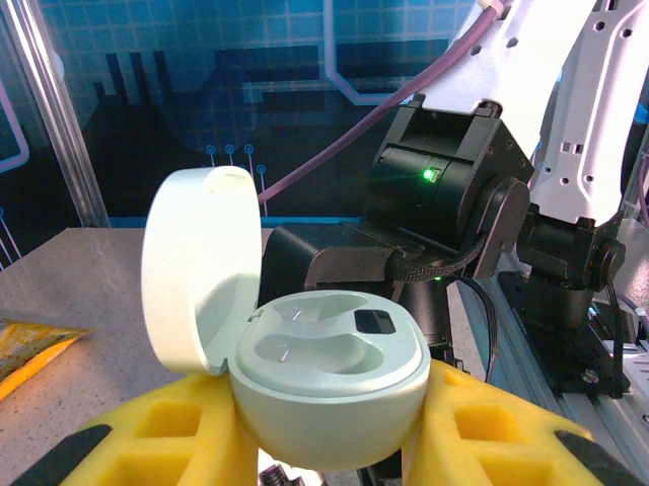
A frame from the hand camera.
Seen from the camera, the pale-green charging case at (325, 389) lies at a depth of 0.07 m.
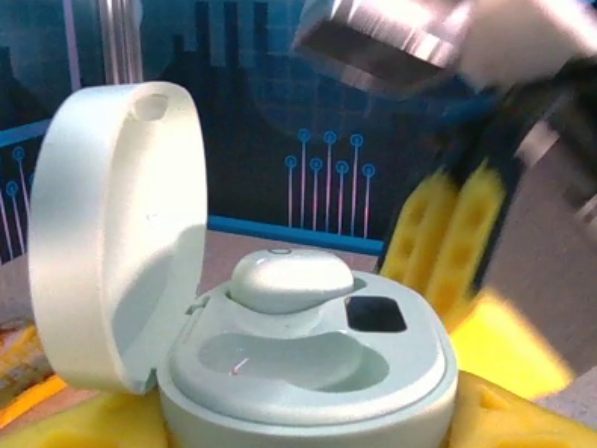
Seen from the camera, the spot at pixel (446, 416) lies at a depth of 0.07 m.
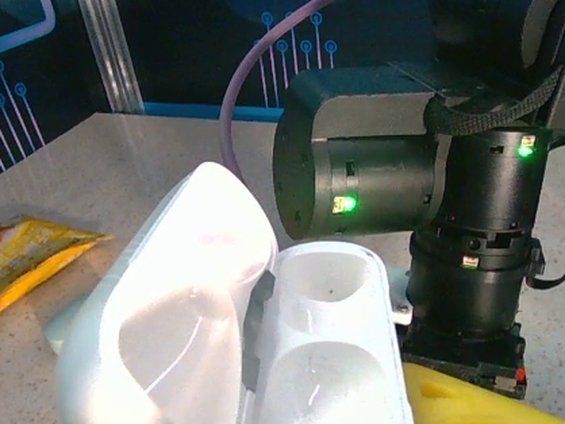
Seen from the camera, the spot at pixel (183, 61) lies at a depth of 0.83 m.
